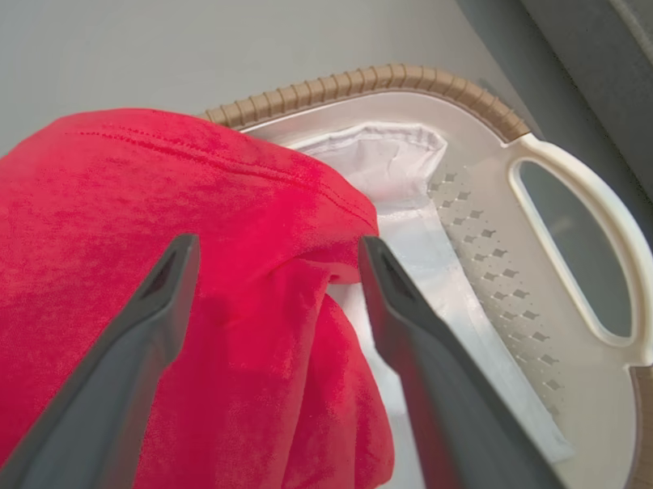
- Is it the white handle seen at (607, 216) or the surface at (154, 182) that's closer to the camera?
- the surface at (154, 182)
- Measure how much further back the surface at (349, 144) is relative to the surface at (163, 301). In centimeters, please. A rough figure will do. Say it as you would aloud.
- fourteen centimetres
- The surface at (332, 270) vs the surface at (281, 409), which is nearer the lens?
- the surface at (281, 409)
